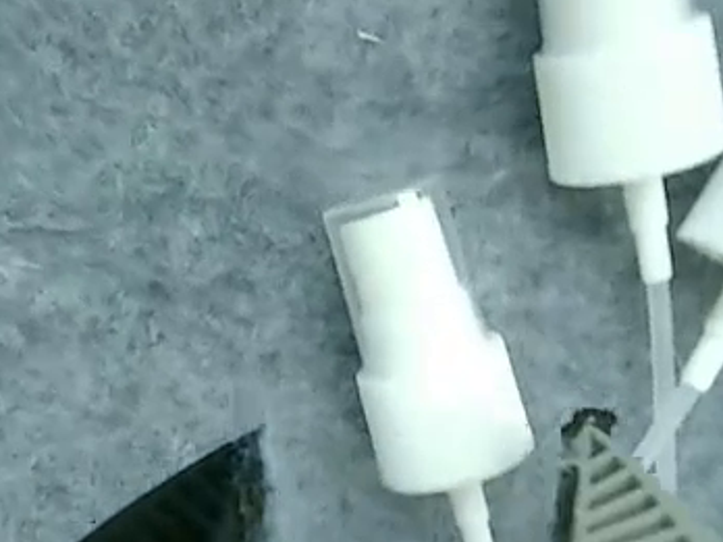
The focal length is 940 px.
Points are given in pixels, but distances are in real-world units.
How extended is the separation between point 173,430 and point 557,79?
0.257 ft

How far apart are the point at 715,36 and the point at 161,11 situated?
7.7 cm

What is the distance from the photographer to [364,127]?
13.8 centimetres

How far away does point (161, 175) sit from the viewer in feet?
0.457

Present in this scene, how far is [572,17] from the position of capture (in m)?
0.119

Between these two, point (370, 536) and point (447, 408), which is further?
point (370, 536)

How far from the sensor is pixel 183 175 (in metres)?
0.139

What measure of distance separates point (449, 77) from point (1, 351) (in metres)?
0.081

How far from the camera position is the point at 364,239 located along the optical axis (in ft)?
0.424

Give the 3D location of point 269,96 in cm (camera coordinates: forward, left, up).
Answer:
(13.7, 1.3, 2.5)

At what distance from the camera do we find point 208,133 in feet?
0.452

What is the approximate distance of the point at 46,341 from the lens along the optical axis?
145 millimetres

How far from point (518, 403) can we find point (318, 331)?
3.2 centimetres

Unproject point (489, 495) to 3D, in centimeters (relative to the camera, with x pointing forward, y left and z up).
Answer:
(15.1, -2.0, -3.6)

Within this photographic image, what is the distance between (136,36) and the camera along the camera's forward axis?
135mm

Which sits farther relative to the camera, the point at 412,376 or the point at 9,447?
the point at 9,447

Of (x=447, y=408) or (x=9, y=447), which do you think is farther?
(x=9, y=447)

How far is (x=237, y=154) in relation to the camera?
0.139 m

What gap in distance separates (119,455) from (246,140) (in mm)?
55

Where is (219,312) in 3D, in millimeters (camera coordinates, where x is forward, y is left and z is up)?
(144, 22, -6)
